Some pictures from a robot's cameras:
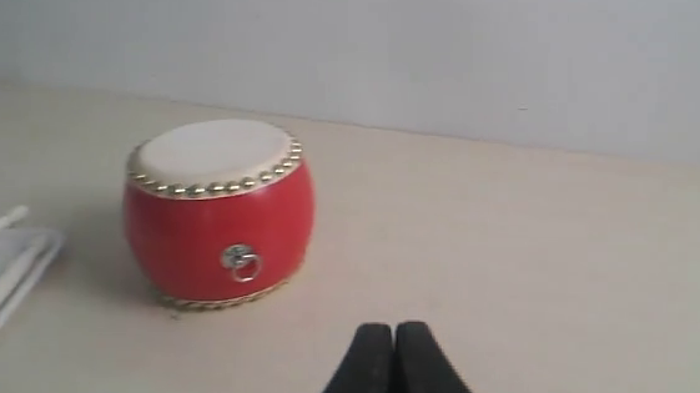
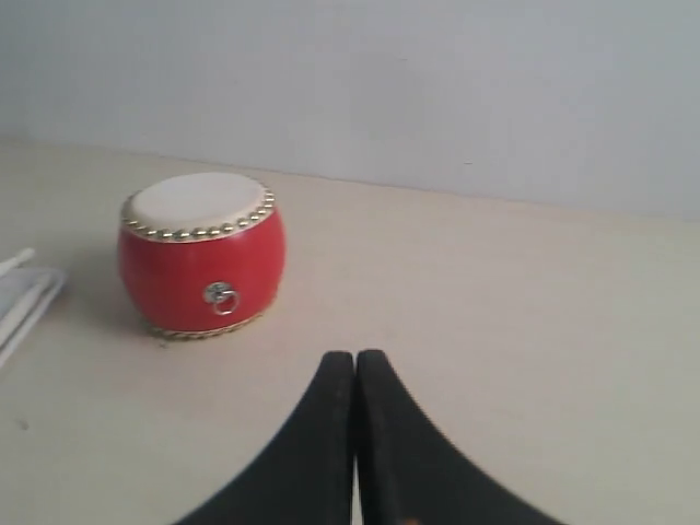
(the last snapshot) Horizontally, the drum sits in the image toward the left.
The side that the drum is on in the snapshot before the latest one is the left.
